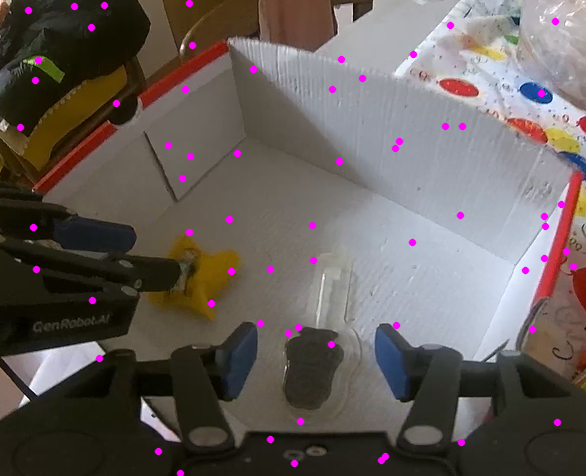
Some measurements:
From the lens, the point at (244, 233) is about 273 mm away.
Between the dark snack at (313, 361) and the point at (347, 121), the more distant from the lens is the point at (347, 121).
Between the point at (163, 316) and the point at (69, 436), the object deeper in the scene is the point at (163, 316).
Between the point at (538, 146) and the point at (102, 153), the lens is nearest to the point at (538, 146).
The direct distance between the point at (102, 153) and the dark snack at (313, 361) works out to 191 mm.
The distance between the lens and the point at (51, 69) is 1087 mm.
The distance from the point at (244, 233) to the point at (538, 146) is 208 mm.
